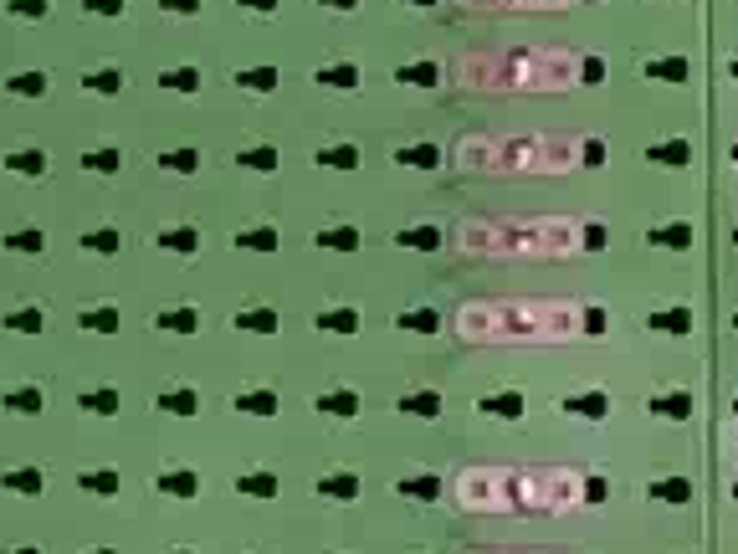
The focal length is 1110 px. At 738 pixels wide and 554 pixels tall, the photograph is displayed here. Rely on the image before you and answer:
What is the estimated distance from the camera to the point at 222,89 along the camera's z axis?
691 mm

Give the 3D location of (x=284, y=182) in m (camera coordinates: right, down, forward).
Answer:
(-0.051, -0.059, 0.687)

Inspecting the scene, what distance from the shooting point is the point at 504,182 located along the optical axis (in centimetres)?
66.8

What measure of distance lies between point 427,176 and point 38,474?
12.31 inches

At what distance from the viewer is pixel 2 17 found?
71.3 centimetres

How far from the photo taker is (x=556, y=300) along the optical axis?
663 mm

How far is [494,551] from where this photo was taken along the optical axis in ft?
2.197

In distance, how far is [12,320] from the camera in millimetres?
724

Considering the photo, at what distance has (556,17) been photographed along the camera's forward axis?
2.167 feet

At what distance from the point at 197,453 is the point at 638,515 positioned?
270 mm

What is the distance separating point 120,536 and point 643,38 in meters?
0.443

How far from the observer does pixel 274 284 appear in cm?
68.8

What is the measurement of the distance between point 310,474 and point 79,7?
0.327m

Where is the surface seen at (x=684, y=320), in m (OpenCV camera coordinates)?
(0.194, 0.026, 0.672)

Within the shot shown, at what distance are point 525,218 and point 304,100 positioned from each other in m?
0.154

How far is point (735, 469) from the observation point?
0.648 meters

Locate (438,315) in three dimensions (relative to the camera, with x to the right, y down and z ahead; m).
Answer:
(0.044, 0.023, 0.698)
